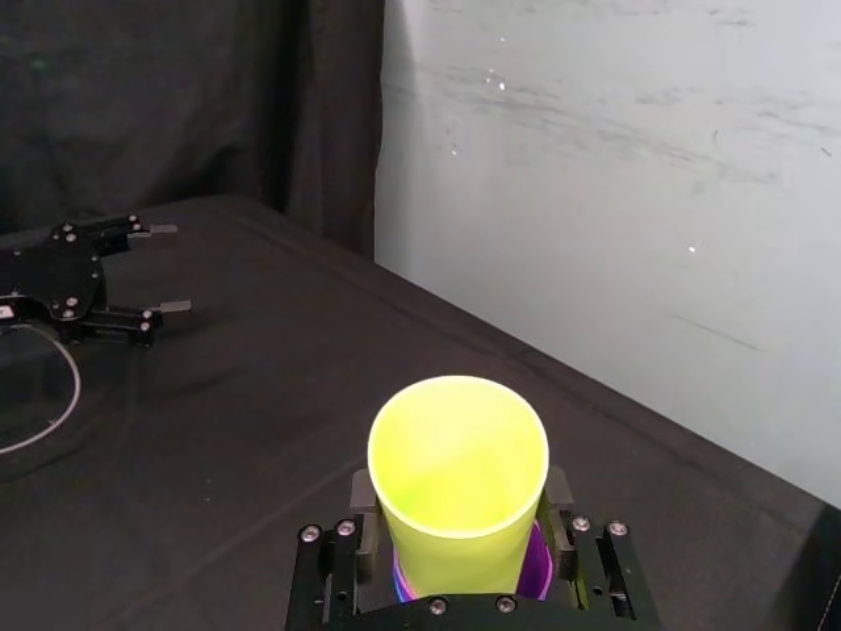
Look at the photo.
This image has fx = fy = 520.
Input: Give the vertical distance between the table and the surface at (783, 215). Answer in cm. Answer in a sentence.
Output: It's 10.6 cm up.
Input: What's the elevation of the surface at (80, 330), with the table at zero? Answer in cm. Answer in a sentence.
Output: Its height is 9.7 cm.
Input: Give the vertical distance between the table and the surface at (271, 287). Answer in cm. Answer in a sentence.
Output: It's 0.0 cm up.
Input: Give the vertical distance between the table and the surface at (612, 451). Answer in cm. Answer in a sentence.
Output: Its height is 0.0 cm.
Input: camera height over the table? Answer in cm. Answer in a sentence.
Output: The camera is at 27.9 cm.
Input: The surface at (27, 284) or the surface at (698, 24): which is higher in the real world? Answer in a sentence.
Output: It's the surface at (698, 24).
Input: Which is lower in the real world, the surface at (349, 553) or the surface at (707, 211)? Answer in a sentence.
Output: The surface at (707, 211) is lower.
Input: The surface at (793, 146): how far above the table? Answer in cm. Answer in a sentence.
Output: It's 17.1 cm up.
